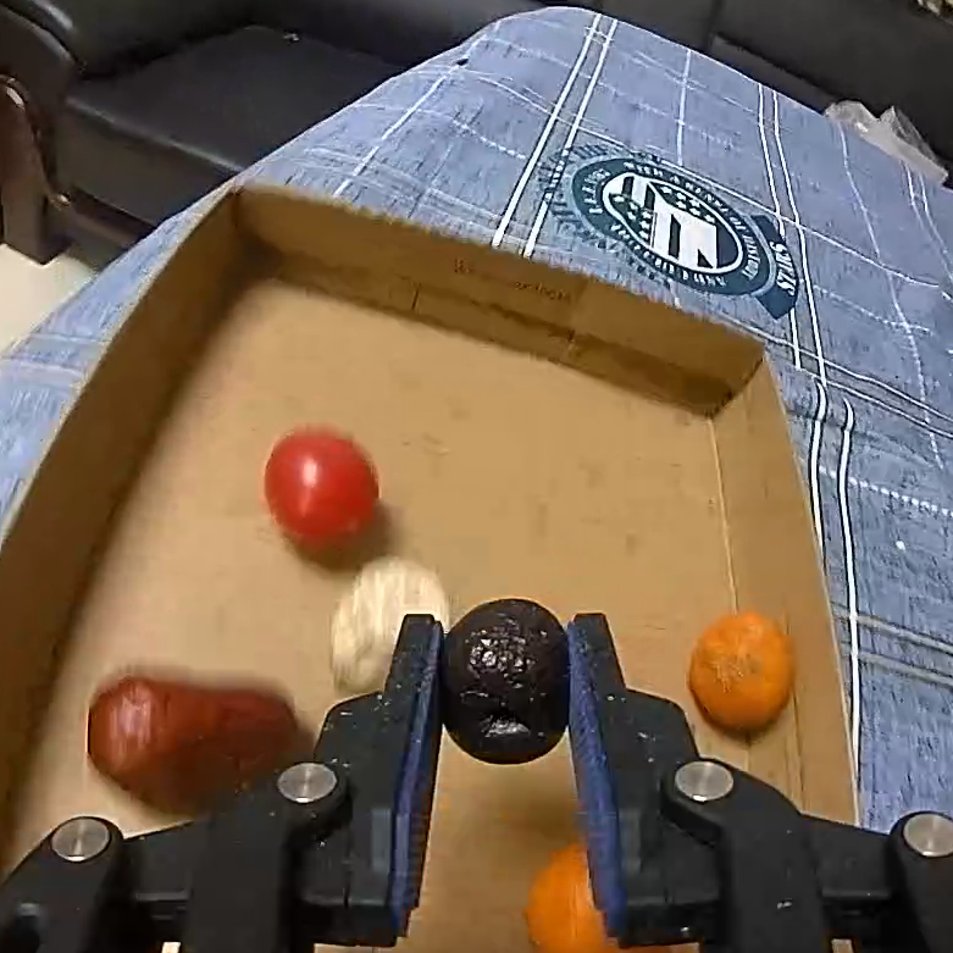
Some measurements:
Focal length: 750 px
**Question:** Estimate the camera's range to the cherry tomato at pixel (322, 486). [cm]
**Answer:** ~18.5 cm

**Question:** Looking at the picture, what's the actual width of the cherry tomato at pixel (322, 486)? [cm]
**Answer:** ~2.9 cm

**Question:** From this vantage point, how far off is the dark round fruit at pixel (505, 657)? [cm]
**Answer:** ~11.8 cm

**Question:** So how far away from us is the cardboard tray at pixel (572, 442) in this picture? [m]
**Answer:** ~0.259 m

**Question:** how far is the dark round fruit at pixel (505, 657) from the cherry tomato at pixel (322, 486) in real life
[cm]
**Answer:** ~8.4 cm

